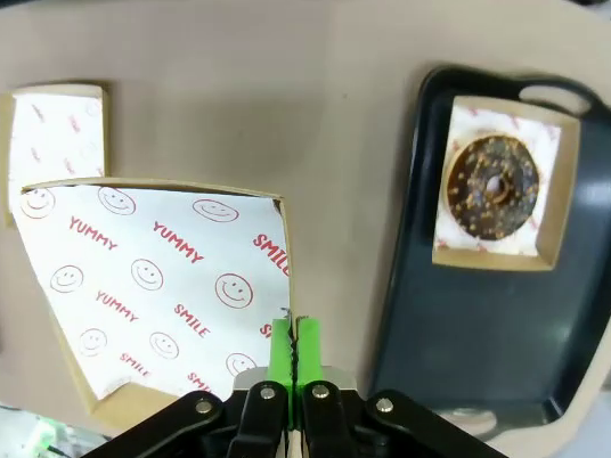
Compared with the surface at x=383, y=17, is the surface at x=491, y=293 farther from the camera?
Yes
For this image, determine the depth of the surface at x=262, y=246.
The depth is 6.0 inches.
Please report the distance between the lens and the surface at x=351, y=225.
Approximately 15.1 inches.
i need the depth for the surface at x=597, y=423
It's roughly 56.7 inches from the lens.
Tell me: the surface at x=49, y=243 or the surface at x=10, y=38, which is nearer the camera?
The surface at x=49, y=243, it seems.
